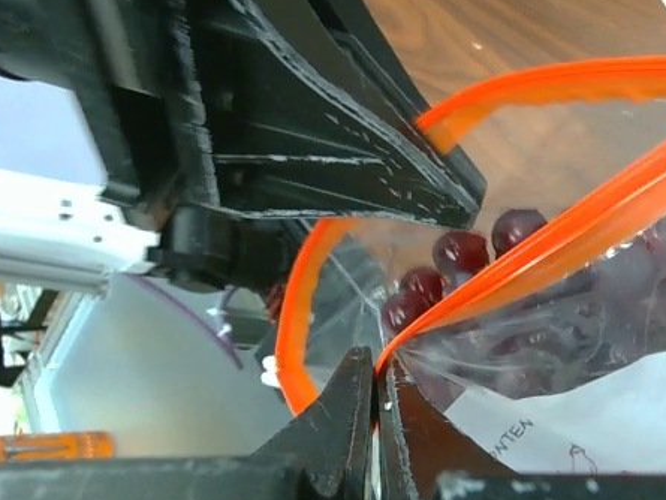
Of the pair point (570, 142) and point (36, 42), the one farther out is point (570, 142).
The picture puts point (379, 198) at a depth of 18.2 cm.
A string stretched from point (74, 74) to point (406, 207) would measure 9.5 cm.
distance from point (570, 142) to point (379, 198) is roughly 28.1 cm
In camera coordinates, point (359, 211) has a depth of 18.6 cm.
